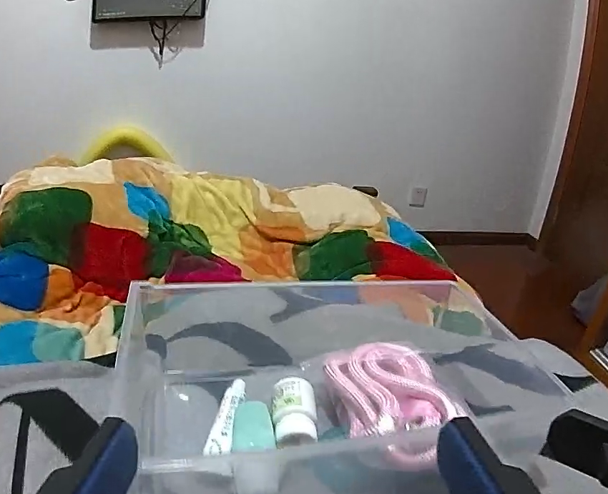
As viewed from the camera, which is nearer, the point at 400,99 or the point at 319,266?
the point at 319,266

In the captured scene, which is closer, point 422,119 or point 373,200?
point 373,200

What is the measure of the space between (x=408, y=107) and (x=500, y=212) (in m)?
0.88

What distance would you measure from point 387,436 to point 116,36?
1.63 m

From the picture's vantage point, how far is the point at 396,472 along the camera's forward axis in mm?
194

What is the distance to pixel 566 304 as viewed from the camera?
1.85 m

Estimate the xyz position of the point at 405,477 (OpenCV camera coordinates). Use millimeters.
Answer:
(53, 117, 199)

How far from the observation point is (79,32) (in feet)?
4.31

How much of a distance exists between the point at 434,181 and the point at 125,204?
1682 millimetres

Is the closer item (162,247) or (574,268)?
(162,247)

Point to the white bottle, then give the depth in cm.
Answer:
[295,409], 25.3 cm

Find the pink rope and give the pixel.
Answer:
[385,398]

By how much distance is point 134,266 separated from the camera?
2.230 feet

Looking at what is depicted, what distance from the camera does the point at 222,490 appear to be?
0.17 m

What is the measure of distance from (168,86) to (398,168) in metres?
1.07

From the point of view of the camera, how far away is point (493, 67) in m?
1.88

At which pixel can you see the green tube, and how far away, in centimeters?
(254, 430), 24.1 centimeters

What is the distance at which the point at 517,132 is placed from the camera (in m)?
2.09

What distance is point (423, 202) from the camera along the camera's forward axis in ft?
6.94

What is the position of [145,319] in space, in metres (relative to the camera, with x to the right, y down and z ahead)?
(-0.110, 0.049, 0.290)
